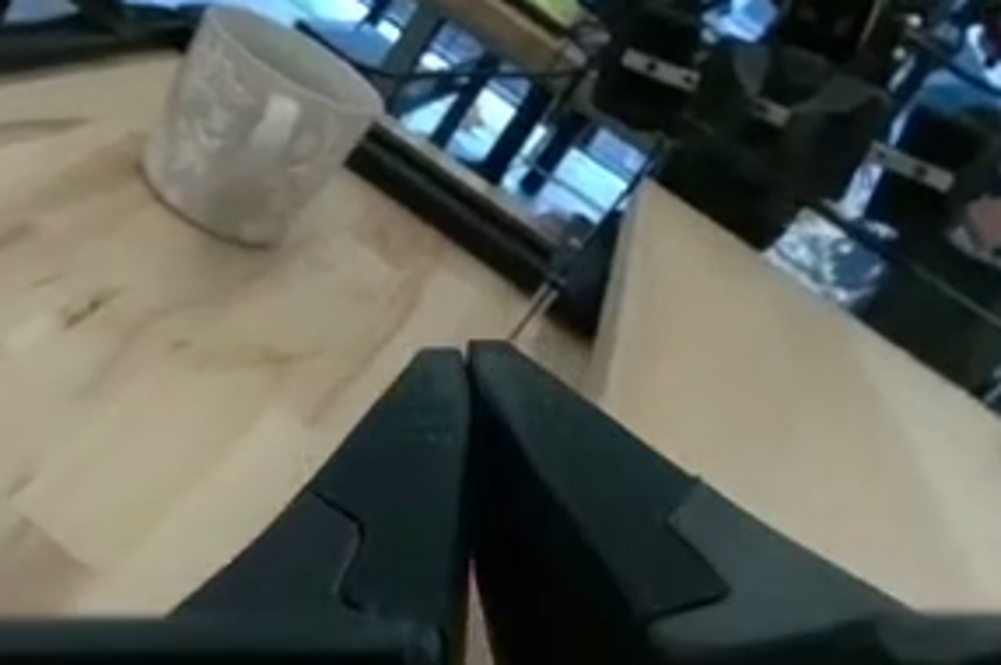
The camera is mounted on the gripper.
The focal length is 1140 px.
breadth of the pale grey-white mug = 94 millimetres
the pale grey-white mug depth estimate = 541 millimetres
